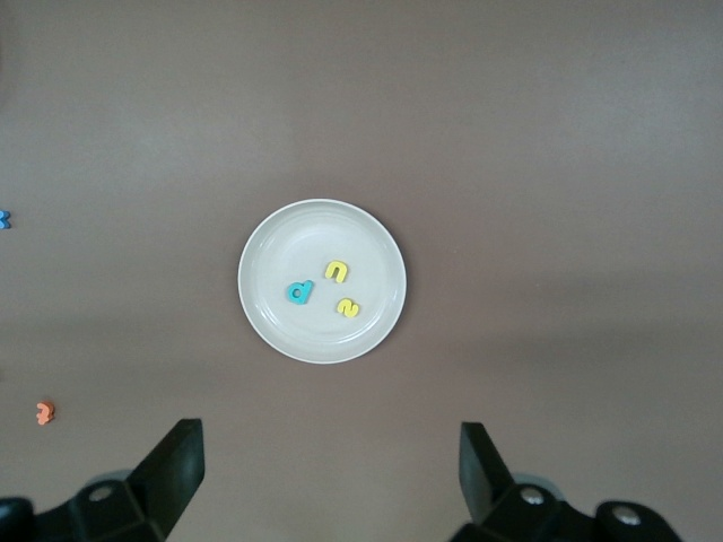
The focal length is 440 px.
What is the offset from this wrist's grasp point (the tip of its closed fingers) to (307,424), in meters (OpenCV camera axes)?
(-0.064, 0.139, 0.411)

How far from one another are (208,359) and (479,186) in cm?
40.3

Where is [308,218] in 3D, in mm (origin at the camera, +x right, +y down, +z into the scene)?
(-65, -64, 517)

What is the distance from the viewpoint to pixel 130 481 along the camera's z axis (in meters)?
0.114

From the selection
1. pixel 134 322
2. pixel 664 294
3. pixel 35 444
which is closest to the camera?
pixel 664 294

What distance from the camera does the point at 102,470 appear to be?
0.603 meters

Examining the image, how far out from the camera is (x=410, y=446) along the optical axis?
572mm

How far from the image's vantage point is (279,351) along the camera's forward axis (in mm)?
559

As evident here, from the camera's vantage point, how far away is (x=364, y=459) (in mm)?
579

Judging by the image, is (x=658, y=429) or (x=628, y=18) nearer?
(x=628, y=18)

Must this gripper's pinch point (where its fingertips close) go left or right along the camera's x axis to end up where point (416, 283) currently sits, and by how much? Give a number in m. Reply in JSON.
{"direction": "right", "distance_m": 0.074}

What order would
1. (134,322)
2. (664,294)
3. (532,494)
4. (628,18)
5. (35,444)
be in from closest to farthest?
(532,494) → (628,18) → (664,294) → (134,322) → (35,444)

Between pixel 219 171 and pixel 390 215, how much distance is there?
0.694 ft

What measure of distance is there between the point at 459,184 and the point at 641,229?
22.1 centimetres

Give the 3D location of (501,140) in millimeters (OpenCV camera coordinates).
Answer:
(157, -152, 502)

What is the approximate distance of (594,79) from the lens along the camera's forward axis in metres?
0.486

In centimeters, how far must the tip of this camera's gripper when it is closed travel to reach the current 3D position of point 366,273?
37.2

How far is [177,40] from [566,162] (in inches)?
18.52

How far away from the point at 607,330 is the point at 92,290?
2.132ft

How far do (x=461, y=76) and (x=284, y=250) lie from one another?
287mm

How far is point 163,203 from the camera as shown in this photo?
21.01 inches

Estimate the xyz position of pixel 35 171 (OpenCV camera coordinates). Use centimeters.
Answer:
(-40.6, -12.6, 53.4)

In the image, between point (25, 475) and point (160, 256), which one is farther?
point (25, 475)

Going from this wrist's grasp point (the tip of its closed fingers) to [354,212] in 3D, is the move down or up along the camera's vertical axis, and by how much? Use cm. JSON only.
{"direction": "up", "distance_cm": 12.9}

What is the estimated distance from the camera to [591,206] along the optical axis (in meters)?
0.509

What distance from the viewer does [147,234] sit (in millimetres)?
541
